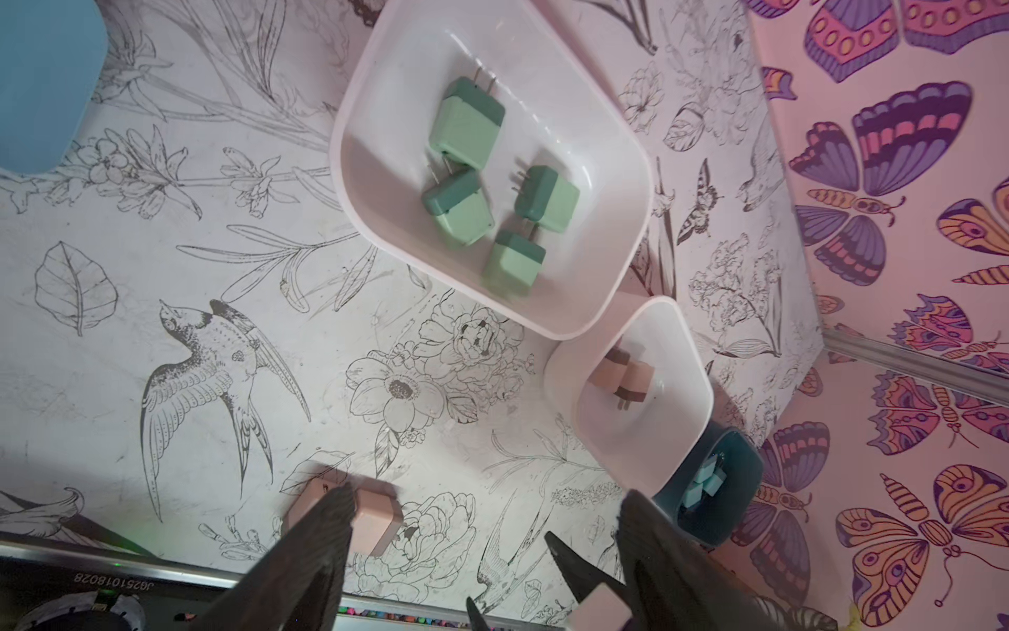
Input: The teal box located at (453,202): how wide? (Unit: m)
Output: 0.041 meters
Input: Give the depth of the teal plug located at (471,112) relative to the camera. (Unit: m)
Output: 0.249 meters
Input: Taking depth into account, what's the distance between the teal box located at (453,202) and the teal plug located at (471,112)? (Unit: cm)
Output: 5.9 centimeters
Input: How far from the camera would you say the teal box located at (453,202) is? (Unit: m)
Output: 0.262 meters
